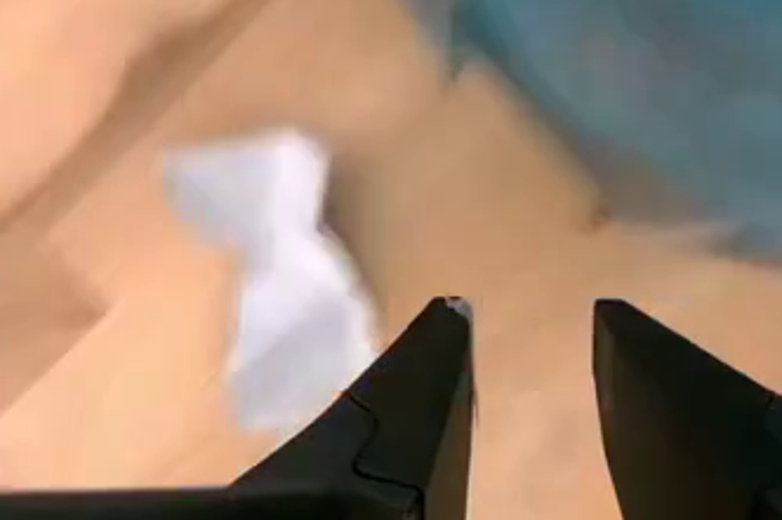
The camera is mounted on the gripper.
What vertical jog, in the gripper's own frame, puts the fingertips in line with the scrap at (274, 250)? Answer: Down by 0.050 meters.
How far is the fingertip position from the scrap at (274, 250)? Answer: 0.172 meters.
